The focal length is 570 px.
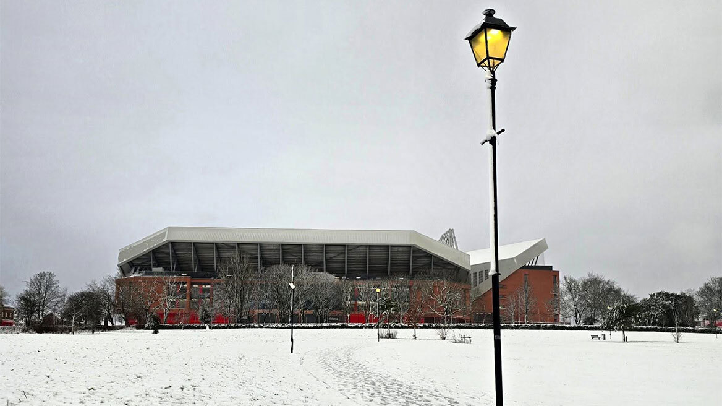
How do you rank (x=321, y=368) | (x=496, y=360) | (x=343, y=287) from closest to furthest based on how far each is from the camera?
(x=496, y=360) → (x=321, y=368) → (x=343, y=287)

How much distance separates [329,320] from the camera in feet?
242

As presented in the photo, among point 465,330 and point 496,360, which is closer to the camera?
point 496,360

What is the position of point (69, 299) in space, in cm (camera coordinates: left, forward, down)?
(2618, 5081, 869)

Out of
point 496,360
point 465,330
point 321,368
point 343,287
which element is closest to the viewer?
point 496,360

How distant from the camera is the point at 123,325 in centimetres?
5569

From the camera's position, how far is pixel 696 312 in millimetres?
70125

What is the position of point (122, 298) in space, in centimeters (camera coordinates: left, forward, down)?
(2327, 5525, 933)

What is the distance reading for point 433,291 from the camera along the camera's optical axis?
70625 mm

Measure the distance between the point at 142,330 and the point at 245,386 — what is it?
40725mm

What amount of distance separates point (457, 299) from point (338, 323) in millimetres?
17247

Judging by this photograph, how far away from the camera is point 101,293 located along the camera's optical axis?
57.6m

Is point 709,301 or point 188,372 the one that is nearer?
point 188,372

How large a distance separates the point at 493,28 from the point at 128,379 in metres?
10.6

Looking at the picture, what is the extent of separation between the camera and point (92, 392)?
1039 cm

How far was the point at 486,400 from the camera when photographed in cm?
1169

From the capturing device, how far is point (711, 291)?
78312mm

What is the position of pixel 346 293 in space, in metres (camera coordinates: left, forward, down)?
(1.84, 71.50, 11.37)

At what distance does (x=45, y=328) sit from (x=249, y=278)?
2578 centimetres

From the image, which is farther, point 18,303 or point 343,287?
point 343,287

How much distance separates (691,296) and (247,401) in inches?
2857

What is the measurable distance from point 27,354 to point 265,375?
25.8ft

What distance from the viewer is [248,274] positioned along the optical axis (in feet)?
219
